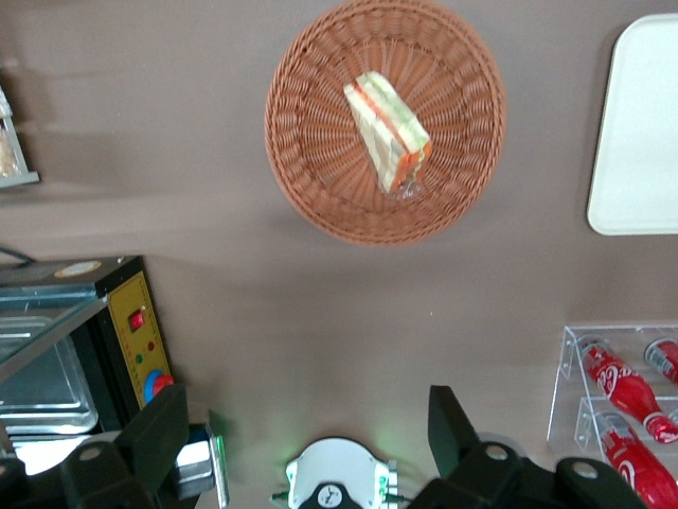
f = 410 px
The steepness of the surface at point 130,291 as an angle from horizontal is 89 degrees.
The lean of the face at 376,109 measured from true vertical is 39 degrees.
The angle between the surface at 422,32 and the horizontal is 55 degrees.
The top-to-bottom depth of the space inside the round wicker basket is 4.5 centimeters.
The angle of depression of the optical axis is 70 degrees.
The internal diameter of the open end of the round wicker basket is 27.5 centimeters.
